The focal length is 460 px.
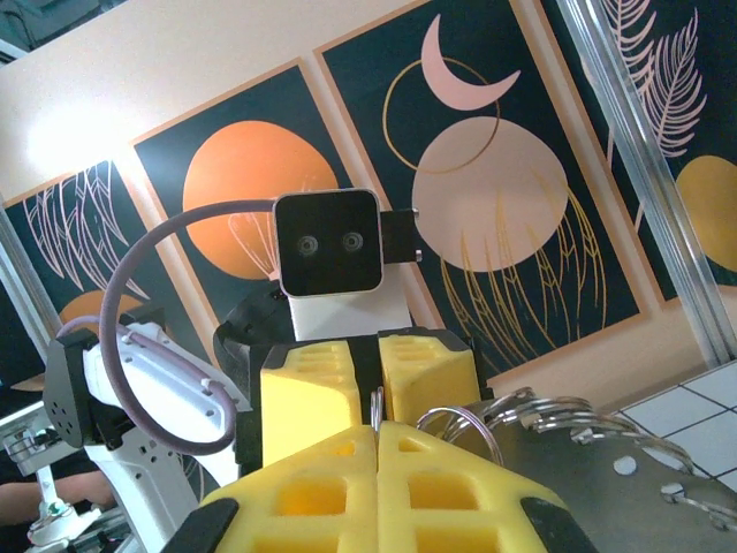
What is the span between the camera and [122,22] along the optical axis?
73.6 cm

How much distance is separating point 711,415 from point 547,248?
1.060 ft

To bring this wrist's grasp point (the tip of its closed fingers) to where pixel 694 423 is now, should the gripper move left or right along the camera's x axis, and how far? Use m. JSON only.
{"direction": "right", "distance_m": 0.438}

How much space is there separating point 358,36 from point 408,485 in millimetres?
791

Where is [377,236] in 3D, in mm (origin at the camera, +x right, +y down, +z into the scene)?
(4, -18, 184)

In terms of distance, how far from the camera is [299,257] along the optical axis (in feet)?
0.593

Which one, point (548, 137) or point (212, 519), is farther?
point (548, 137)

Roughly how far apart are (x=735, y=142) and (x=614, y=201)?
0.191 m

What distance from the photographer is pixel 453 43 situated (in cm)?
73.0

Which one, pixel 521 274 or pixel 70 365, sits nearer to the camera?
pixel 70 365

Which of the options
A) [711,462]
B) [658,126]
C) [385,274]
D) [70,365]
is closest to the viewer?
[385,274]

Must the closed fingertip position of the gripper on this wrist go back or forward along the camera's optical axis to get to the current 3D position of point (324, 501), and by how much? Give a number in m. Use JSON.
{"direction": "back", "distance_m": 0.021}

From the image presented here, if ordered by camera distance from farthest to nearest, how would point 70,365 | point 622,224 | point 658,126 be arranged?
point 622,224 > point 658,126 > point 70,365

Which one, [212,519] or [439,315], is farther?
[439,315]

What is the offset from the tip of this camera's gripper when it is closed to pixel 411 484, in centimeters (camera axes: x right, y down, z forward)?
(0.5, -0.3, -2.4)

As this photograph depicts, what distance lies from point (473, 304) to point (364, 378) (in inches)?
24.42

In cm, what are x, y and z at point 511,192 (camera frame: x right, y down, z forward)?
(23.8, -14.6, 75.1)

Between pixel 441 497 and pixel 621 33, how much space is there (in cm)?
80.9

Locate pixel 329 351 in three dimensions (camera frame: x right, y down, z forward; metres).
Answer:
(-0.012, 0.023, 0.145)

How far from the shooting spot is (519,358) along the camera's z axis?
30.31 inches

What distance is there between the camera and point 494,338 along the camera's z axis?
769 mm

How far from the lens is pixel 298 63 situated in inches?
29.11

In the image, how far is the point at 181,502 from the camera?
1.461 ft

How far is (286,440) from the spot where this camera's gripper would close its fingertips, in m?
0.030

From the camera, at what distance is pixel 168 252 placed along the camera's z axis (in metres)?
0.774

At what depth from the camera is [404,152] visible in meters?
0.750

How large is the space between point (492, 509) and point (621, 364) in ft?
2.700
